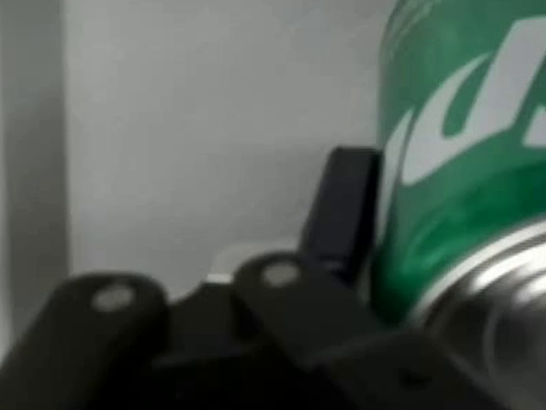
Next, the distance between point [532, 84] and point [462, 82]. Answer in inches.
It's about 0.5 in.
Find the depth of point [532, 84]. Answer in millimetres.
Looks like 139 mm.
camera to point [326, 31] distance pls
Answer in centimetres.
About 21.2 cm.
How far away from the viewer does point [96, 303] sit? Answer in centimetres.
Looks like 12.2 cm.
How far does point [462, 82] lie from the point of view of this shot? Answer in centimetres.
Roughly 14.8 cm from the viewpoint.
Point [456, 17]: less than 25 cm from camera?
Yes.
